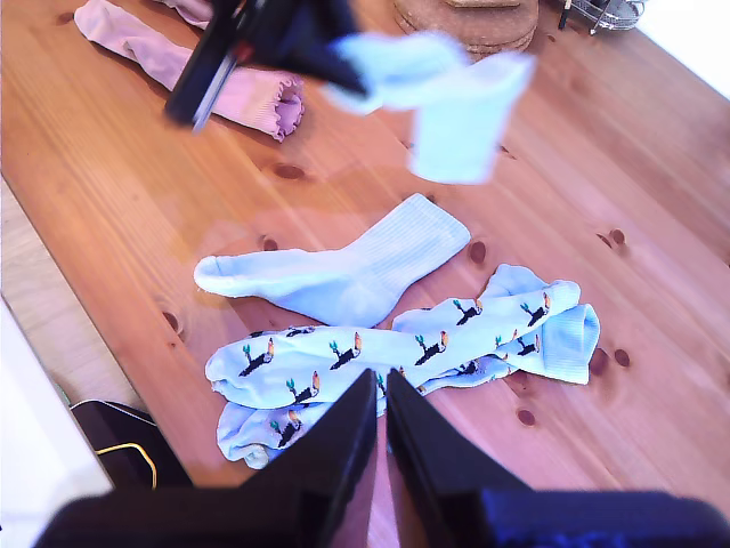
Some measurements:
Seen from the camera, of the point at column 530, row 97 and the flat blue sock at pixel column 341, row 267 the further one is the point at column 530, row 97.
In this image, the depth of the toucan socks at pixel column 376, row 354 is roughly 14.4 inches.
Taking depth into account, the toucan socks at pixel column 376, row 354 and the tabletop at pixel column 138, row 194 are 9.6 inches apart.
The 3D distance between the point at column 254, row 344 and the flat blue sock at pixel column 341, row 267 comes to 3.5 inches.
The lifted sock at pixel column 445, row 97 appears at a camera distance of 12.1 inches.
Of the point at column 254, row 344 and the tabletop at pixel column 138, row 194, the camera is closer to the point at column 254, row 344.
